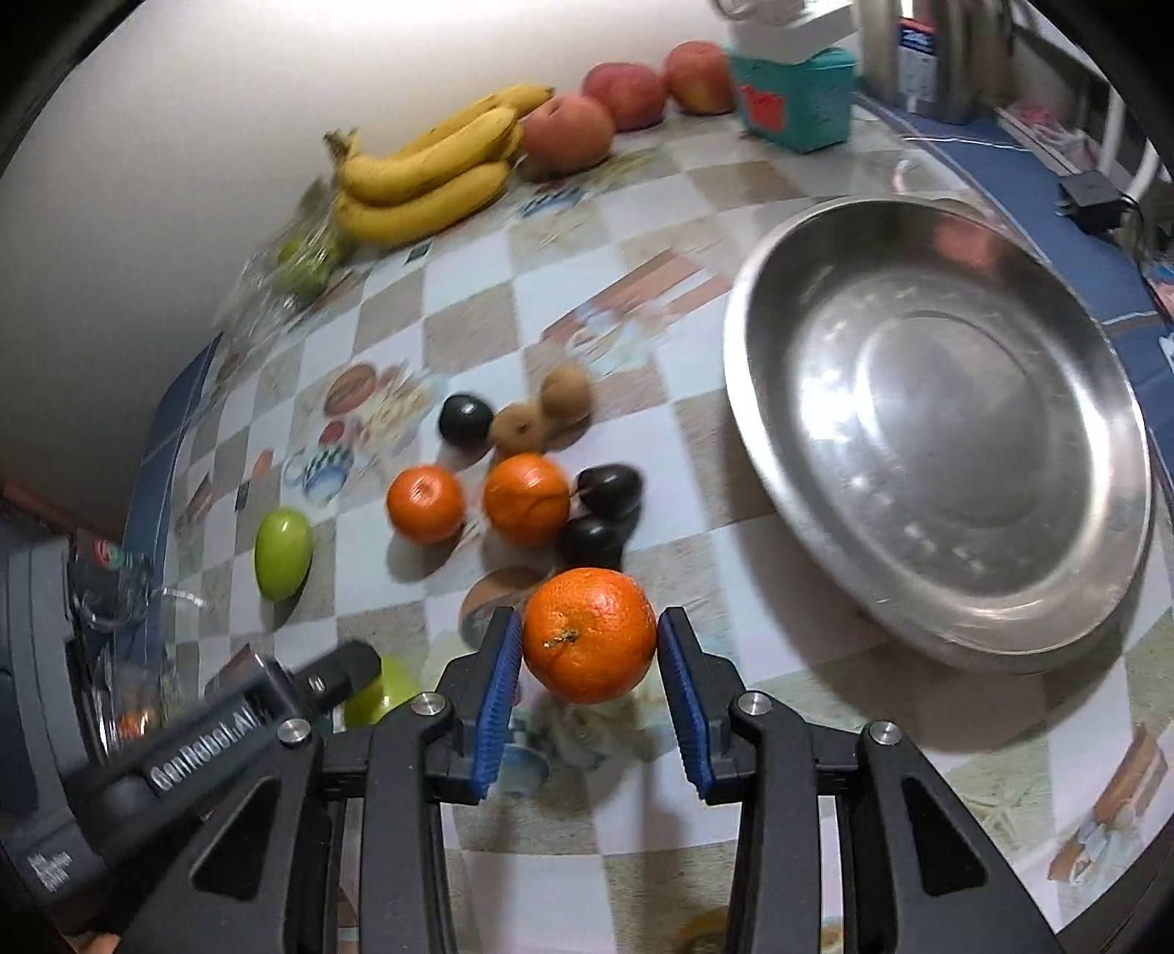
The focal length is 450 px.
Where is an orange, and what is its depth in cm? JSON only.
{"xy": [588, 624], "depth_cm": 11.7}
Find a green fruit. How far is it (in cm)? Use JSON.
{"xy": [283, 555], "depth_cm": 22.8}
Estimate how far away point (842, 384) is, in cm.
17.7
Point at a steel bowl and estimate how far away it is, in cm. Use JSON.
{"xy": [939, 419], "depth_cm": 15.7}
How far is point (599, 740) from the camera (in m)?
0.169
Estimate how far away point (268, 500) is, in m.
0.290
